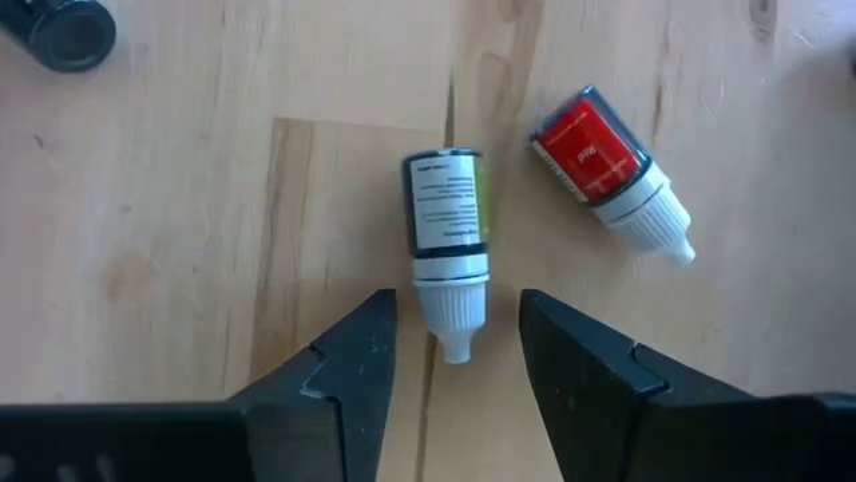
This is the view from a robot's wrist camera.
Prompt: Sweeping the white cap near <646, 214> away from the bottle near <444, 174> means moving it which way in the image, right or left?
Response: Right

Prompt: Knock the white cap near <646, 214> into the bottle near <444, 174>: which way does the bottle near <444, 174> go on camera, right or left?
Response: Left

